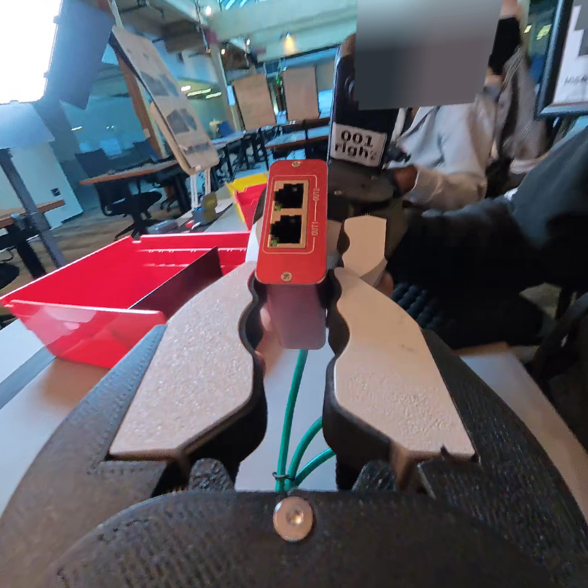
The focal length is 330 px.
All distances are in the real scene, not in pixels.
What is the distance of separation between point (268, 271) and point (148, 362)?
4.8cm

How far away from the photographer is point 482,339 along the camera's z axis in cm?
33.0

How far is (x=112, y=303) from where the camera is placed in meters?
0.541

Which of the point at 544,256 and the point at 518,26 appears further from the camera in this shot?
the point at 518,26

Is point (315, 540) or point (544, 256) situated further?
point (544, 256)

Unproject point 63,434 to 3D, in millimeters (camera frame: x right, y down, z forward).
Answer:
(-46, 28, 66)

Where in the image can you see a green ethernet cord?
[292, 402]

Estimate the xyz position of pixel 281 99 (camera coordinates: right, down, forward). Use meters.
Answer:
(-0.172, -2.723, 4.609)

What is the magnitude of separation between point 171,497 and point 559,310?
3.447 ft

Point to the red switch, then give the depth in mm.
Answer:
[292, 223], 120 mm

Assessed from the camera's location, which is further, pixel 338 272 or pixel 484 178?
pixel 484 178

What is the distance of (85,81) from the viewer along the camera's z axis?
64.7 cm

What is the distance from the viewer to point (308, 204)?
0.121 metres

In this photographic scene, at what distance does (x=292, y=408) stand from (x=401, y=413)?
15.9cm

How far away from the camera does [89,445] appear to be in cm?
6.4

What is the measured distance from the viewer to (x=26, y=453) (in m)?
0.318

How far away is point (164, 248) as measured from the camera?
0.548 meters

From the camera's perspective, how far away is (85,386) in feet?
1.295

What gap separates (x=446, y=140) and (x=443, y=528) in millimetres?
1014

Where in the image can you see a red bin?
[124, 282]
